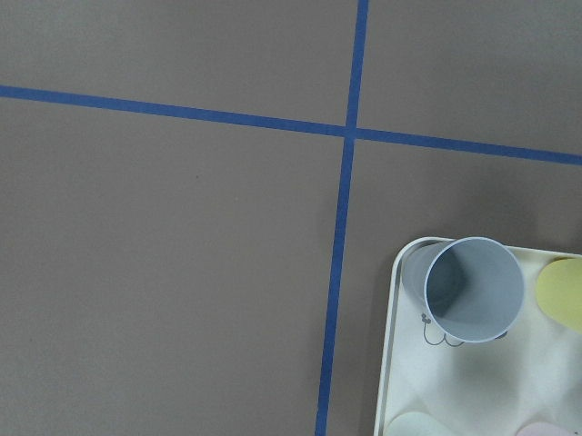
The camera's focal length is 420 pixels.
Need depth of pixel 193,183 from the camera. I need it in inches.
15 inches

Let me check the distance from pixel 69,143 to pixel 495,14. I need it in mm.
410 millimeters

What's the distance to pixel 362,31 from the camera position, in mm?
391 millimeters

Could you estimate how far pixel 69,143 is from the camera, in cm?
37 centimeters

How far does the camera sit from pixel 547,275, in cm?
38 centimeters

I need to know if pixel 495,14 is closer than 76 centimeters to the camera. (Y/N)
Y

